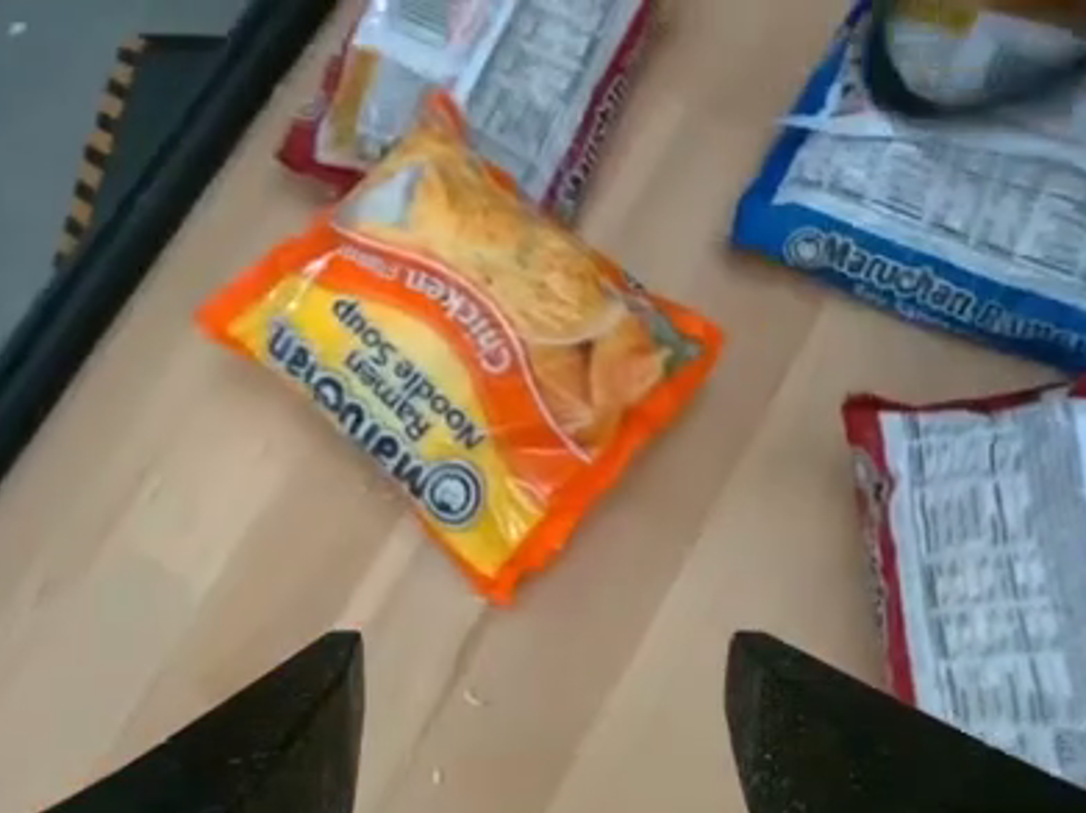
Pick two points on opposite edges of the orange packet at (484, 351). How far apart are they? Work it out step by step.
True span ≈ 13.3 cm
Edges: (334, 209), (616, 477)
Span in the image = sqrt((616 - 334)^2 + (477 - 209)^2) = 389 px
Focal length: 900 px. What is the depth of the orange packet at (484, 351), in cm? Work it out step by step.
Distance from the camera = focal length * true span / span in the image = 900 * 13.3 / 389 = 30.8 cm
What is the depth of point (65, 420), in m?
0.355
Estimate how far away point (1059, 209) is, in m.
0.293
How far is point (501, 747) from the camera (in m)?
0.305
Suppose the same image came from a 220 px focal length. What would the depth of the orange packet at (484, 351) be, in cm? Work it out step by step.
Distance from the camera = focal length * true span / span in the image = 220 * 13.3 / 389 = 7.5 cm
